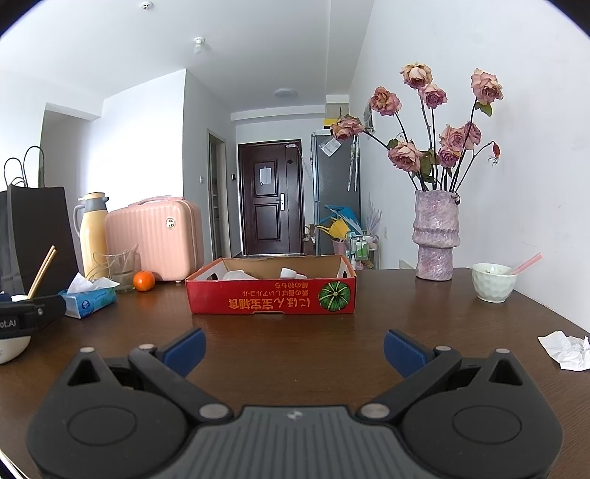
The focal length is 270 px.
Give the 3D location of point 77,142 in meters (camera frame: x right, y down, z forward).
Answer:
(-3.160, -1.790, 2.705)

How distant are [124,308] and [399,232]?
63.61 inches

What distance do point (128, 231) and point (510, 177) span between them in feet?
3.608

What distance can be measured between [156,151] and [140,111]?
668 mm

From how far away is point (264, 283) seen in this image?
1.638ft

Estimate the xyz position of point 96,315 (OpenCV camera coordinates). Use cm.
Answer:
(-46.4, 11.4, 50.9)

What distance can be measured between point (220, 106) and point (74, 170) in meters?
2.502

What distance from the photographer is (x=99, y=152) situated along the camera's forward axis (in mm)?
2749

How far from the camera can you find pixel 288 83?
10.694ft

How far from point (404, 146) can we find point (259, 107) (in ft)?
15.137

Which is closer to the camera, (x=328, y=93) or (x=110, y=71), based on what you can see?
(x=110, y=71)

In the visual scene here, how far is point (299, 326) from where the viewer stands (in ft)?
1.529

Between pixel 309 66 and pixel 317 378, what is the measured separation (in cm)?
355.1

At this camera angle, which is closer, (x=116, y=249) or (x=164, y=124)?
(x=116, y=249)

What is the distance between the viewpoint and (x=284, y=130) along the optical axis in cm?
462.8

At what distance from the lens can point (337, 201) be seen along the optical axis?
3.237 metres

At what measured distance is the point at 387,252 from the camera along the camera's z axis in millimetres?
2007

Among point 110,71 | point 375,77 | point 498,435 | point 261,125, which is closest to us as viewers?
point 498,435

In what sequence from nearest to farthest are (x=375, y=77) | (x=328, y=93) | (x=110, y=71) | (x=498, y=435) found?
1. (x=498, y=435)
2. (x=375, y=77)
3. (x=110, y=71)
4. (x=328, y=93)

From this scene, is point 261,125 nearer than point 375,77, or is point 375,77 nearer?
point 375,77

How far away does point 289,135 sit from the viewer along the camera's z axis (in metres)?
4.658

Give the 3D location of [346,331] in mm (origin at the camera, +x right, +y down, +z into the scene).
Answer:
(83, 108, 440)

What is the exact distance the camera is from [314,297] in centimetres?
50.3
